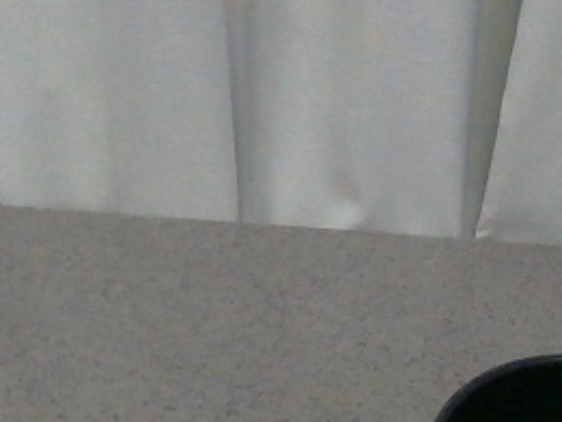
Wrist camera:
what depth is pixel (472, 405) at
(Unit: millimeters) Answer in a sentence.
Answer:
The z-distance from the camera to pixel (472, 405) is 402 millimeters.
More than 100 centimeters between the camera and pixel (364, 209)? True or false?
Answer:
false
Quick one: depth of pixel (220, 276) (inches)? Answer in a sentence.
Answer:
Pixel (220, 276) sits 25.6 inches from the camera.
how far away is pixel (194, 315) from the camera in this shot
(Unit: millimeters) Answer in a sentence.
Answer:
In camera coordinates, pixel (194, 315) has a depth of 607 millimeters.
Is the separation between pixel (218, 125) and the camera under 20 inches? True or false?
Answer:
false
